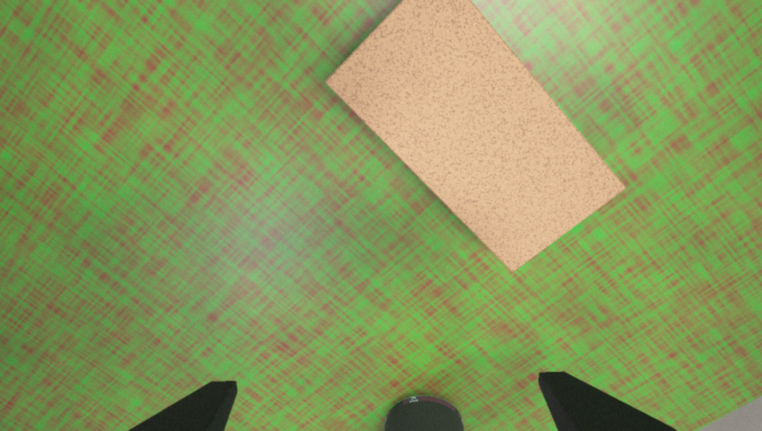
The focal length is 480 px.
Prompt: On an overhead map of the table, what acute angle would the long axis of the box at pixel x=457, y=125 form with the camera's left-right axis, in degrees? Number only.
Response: 46

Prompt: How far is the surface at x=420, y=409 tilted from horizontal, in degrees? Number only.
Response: 90

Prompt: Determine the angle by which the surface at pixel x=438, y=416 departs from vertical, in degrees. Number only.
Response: 0

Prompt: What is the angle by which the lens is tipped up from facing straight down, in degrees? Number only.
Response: 24

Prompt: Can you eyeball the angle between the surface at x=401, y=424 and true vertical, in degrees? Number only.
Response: 0

